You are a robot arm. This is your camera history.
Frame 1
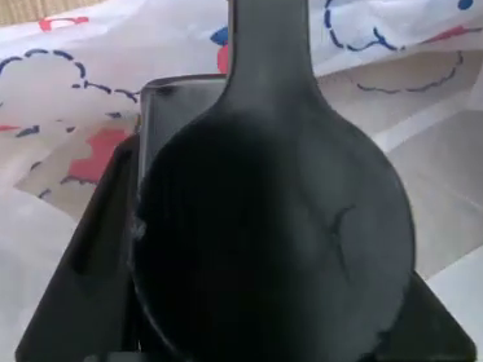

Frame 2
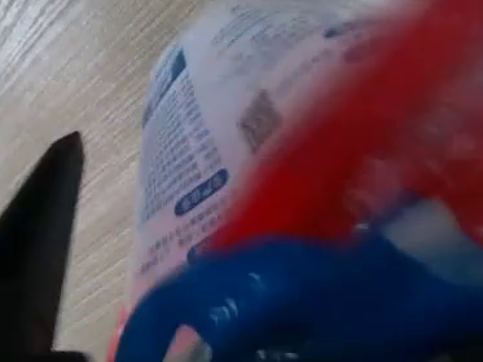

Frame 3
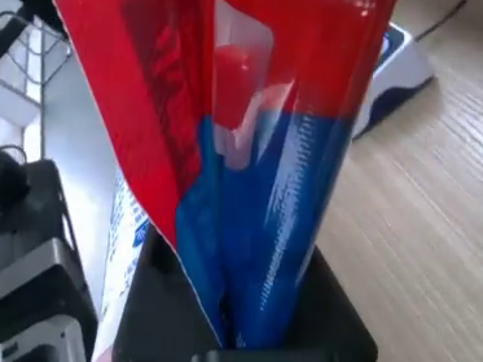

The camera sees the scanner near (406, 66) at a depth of 43.7 cm.
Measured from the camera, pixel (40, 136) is 285.9 cm away.
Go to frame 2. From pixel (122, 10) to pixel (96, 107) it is 4.9 cm.
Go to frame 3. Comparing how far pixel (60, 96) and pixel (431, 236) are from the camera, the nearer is pixel (431, 236).
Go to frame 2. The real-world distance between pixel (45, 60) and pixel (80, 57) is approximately 1.8 cm.
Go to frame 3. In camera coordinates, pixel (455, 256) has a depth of 38.7 cm.
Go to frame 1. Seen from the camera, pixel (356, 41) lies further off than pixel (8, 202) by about 5.4 cm.
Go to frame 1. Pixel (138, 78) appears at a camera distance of 14.1 cm.
